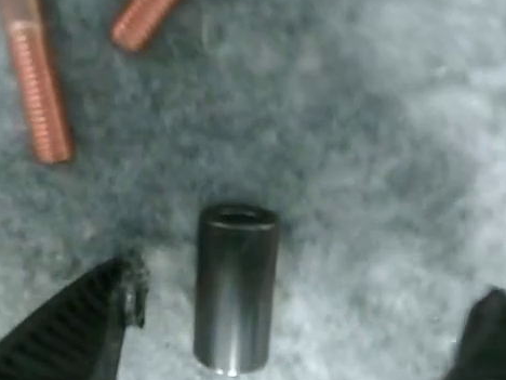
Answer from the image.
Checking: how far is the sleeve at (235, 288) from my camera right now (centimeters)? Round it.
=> Approx. 11 centimeters.
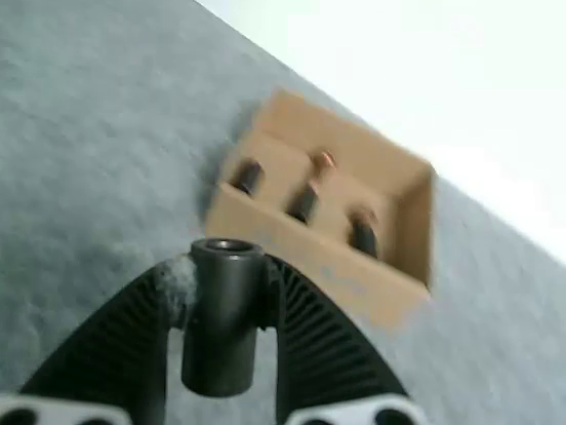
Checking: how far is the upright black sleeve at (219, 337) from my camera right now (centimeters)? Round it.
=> Approx. 11 centimeters.
